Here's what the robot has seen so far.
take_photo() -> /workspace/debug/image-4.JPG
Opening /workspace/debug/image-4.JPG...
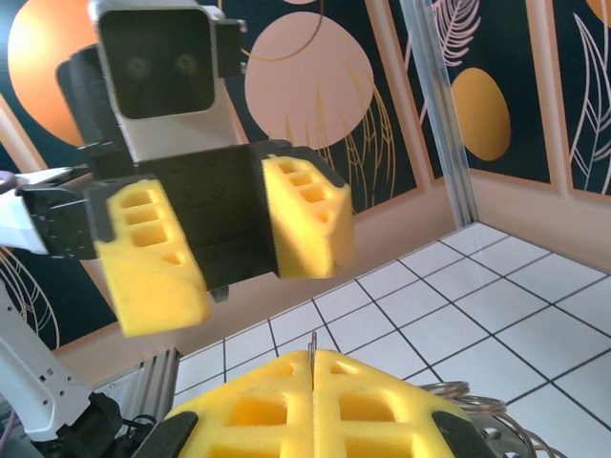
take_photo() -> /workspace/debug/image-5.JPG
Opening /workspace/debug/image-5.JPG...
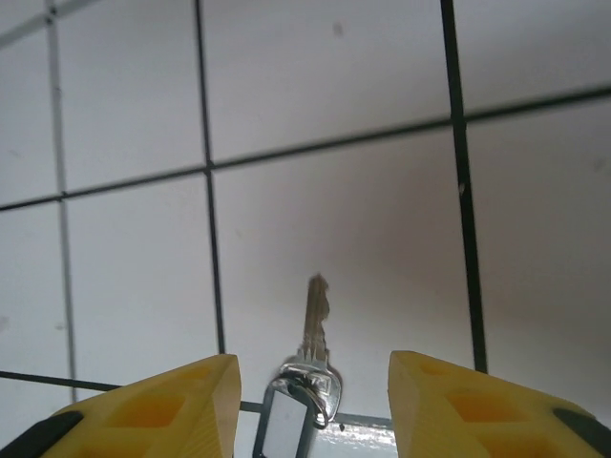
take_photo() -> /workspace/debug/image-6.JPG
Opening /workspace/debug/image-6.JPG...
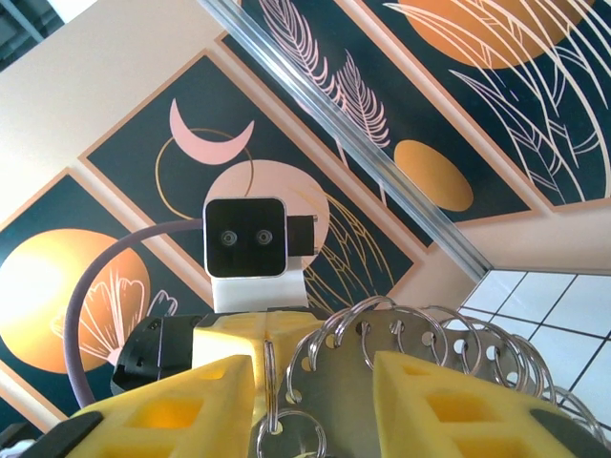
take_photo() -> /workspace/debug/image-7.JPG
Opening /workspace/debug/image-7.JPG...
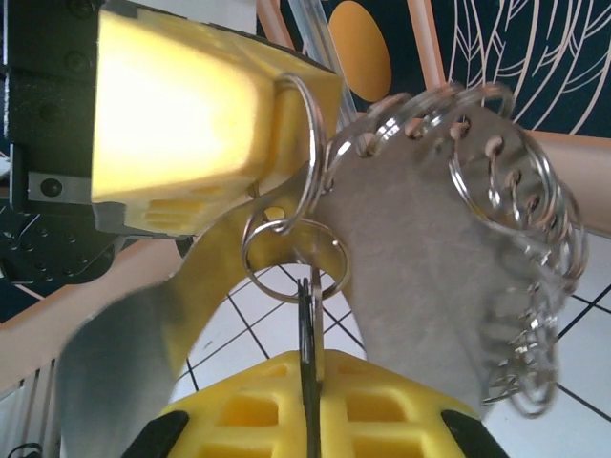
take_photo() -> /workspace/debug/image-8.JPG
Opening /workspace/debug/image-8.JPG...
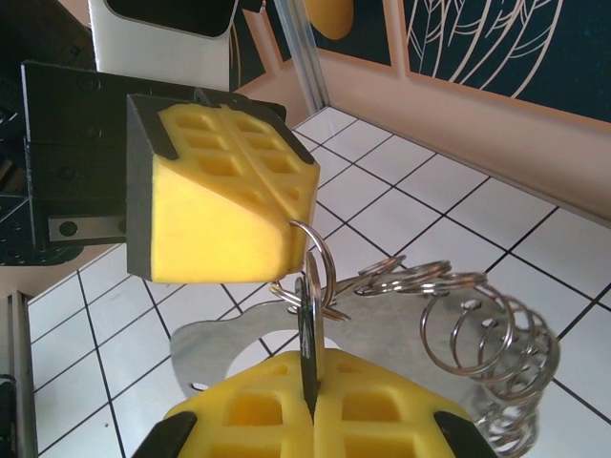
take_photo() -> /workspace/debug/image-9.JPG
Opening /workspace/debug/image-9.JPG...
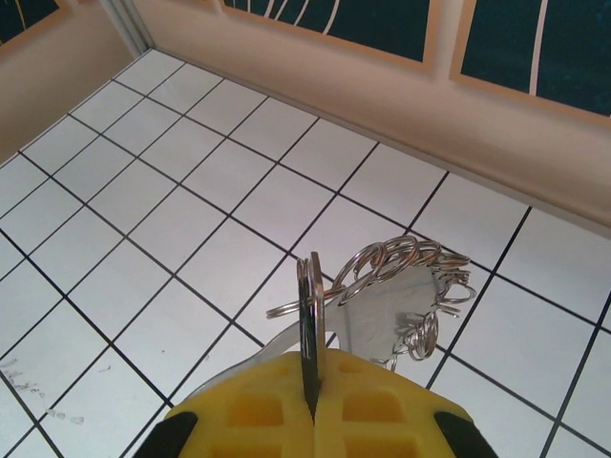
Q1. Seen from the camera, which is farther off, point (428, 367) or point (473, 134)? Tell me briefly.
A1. Point (473, 134) sits farther back.

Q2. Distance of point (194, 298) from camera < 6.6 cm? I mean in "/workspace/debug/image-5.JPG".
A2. No.

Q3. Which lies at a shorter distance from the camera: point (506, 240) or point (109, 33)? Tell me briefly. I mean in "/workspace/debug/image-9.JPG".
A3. Pretty sure it's point (506, 240).

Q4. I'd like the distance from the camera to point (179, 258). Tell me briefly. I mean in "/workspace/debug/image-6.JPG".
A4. The depth is 72.1 cm.

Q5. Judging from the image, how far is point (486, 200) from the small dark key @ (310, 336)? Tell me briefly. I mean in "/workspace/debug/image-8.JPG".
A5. The distance is about 52.0 cm.

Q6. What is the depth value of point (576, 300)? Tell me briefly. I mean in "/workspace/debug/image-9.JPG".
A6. Roughly 36.7 cm from the viewpoint.

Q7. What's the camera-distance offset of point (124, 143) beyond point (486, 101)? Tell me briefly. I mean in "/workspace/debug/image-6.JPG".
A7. Something like 23.6 cm.

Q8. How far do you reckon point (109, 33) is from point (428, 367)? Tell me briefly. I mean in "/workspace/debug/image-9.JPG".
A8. Approximately 77.7 cm.

